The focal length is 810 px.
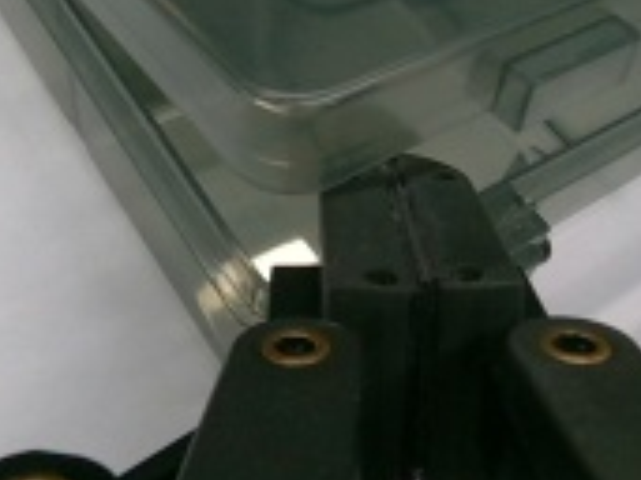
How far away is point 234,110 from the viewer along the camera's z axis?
0.259 feet

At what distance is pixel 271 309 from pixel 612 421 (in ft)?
0.126

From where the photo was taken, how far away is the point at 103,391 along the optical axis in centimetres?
13.6

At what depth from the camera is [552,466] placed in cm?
6.5

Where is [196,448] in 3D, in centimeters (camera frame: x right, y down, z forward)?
(-0.9, 1.6, 6.2)

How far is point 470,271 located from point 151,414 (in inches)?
2.88

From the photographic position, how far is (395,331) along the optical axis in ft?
0.266

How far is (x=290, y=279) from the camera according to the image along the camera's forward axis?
0.296 ft

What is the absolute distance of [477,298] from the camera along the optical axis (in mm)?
79

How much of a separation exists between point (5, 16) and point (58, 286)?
0.066 meters

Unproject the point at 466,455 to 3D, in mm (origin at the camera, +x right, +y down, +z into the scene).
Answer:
(15, 22, 84)

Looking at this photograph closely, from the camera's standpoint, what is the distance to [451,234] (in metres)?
0.087

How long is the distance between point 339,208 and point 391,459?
28 millimetres

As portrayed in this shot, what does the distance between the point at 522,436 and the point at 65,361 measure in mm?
90

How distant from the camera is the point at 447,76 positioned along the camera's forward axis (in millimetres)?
85

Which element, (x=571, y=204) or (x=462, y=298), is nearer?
(x=462, y=298)

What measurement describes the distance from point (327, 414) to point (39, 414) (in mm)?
82

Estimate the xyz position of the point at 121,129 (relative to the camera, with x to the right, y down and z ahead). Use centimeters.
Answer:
(-2.6, -1.5, 10.8)

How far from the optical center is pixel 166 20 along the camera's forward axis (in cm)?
8.5
